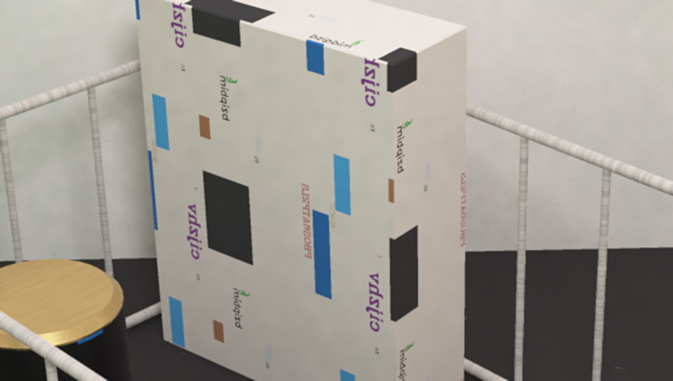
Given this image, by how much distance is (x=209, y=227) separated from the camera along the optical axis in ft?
2.832

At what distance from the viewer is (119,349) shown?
0.752m

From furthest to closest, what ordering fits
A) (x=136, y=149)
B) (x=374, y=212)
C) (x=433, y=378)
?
(x=136, y=149), (x=433, y=378), (x=374, y=212)

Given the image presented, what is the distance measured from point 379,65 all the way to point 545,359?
22.7 cm

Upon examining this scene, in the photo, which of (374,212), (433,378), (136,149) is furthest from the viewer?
(136,149)

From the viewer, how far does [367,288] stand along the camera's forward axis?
80.5 centimetres

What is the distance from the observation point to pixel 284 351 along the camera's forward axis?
861 millimetres

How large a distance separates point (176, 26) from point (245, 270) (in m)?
0.128

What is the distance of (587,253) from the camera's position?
0.996 metres

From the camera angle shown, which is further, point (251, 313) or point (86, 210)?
point (86, 210)

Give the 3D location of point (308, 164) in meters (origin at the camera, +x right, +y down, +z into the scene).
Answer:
(-0.013, -0.012, 0.799)

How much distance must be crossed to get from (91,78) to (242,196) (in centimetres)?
10.0

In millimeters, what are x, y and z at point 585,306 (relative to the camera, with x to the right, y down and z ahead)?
(137, 64, 944)

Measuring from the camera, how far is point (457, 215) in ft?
2.685

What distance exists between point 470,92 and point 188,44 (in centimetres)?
19.9

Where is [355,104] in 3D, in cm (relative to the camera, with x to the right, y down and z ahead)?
(0.8, -3.8, 76.5)

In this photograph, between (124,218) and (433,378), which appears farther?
(124,218)

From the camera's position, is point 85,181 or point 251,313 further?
point 85,181

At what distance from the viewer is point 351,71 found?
759 mm

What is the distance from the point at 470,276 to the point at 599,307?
185 millimetres

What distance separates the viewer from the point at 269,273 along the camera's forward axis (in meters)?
0.846

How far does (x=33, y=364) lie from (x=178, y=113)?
0.563 ft

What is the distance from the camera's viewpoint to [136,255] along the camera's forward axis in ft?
3.298
